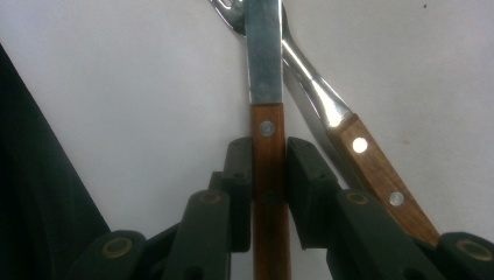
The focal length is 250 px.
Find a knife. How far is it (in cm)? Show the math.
Position in the image: (256, 20)
Opposite edges: (253, 140), (285, 139)
Size in pixels = √((285 - 253)² + (140 - 139)²) = 32 px
Physical size ≈ 1.1 cm
Depth = focal length × physical size / size in pixels = 250 × 1.1 / 32 = 8.6 cm
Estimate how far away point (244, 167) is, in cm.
7.6
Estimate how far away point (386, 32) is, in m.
0.110
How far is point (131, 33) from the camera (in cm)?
10.6
